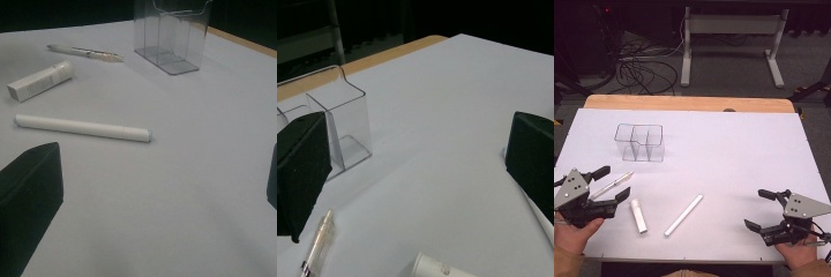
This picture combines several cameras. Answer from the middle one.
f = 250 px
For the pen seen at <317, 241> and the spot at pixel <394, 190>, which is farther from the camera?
The spot at pixel <394, 190>.
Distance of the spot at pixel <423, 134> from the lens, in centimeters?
About 34.8 cm.
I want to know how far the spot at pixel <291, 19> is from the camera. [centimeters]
About 182.2 cm.
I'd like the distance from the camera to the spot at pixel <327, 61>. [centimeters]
About 216.1 cm.
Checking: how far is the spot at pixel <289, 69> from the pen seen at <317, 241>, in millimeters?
About 2097 mm.
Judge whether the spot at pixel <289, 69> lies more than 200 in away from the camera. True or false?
False.
